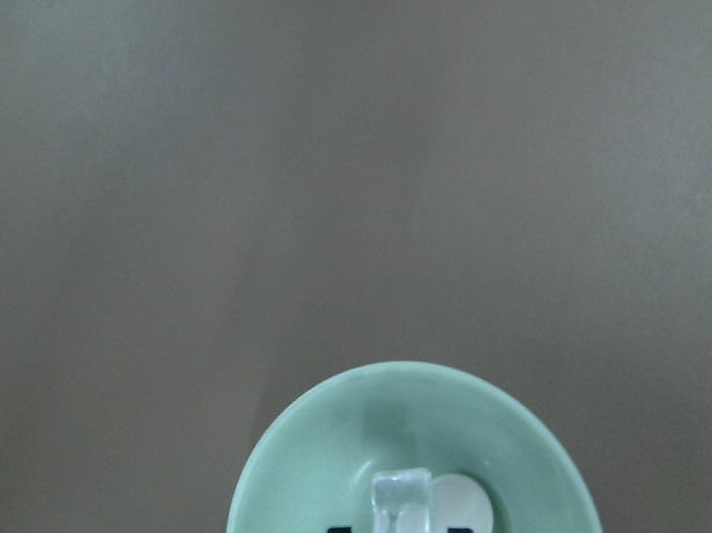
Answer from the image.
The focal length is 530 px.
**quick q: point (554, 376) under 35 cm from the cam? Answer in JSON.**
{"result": true}

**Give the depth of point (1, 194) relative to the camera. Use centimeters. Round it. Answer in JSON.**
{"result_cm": 35}

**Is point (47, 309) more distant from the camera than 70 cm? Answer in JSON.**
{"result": false}

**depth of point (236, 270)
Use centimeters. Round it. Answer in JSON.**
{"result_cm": 30}

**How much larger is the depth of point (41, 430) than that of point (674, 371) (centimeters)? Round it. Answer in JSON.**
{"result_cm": 6}

